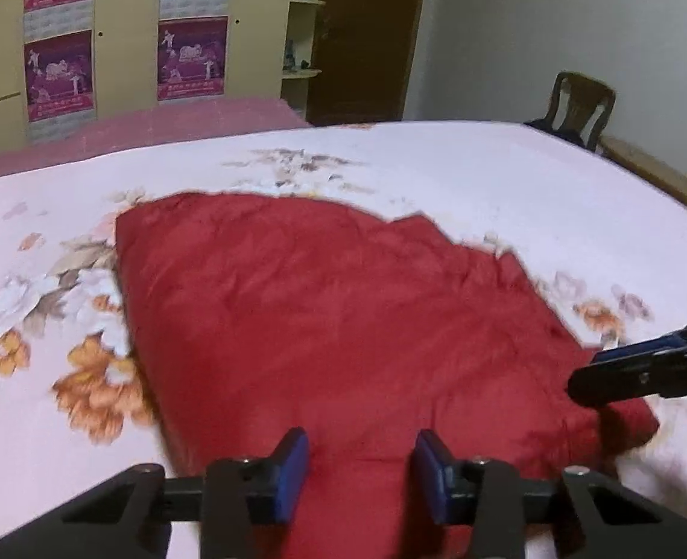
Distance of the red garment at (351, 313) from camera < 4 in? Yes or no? no
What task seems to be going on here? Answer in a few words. Folding or spreading out cloth
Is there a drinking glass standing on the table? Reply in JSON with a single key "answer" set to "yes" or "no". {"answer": "no"}
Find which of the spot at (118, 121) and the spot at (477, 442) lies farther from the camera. The spot at (118, 121) sits farther back.
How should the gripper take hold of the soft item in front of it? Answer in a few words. Pinch an edge gently
